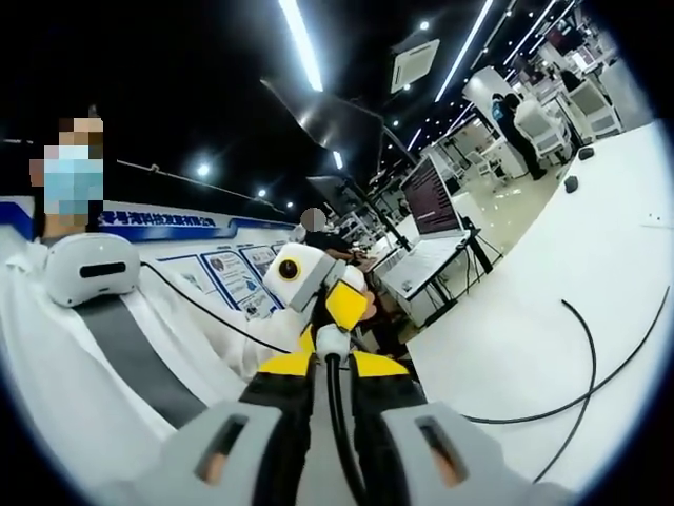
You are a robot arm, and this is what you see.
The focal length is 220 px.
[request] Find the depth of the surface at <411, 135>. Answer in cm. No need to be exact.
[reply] roughly 471 centimeters
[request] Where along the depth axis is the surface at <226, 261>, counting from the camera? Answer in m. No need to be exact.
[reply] roughly 2.20 meters
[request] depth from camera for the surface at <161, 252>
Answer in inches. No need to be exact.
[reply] roughly 57 inches
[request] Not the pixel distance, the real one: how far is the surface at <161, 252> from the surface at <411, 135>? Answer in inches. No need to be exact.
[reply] roughly 216 inches
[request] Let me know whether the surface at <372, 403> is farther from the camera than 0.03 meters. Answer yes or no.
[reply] yes
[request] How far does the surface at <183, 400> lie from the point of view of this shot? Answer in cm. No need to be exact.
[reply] roughly 16 centimeters
